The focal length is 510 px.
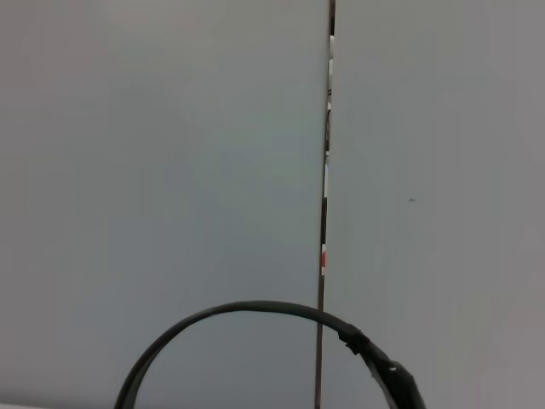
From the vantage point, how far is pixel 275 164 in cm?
47.9

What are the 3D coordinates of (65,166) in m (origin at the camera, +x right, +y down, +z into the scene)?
(-0.210, -0.038, 0.511)

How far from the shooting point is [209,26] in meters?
0.493

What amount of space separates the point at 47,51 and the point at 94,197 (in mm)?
154

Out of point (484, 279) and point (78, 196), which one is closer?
point (484, 279)

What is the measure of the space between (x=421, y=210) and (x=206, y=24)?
26.6 centimetres

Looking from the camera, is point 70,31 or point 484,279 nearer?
point 484,279

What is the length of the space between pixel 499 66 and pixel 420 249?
17.4 cm

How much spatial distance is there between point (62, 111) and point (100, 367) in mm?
252

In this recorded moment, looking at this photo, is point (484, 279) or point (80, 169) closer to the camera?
point (484, 279)

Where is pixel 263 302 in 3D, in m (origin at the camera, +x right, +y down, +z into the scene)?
(-0.013, 0.089, 0.473)

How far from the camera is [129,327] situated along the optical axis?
495mm

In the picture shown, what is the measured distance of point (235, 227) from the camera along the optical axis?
1.584 ft

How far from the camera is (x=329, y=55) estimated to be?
476mm

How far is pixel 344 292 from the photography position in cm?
46.5

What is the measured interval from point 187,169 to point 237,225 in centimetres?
7.2

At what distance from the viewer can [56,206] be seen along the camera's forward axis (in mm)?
511

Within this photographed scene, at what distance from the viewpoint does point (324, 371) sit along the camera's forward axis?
465 millimetres

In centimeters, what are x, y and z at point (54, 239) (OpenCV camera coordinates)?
(-21.9, 3.4, 51.1)

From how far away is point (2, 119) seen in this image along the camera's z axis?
0.522m

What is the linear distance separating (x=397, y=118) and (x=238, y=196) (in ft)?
0.531
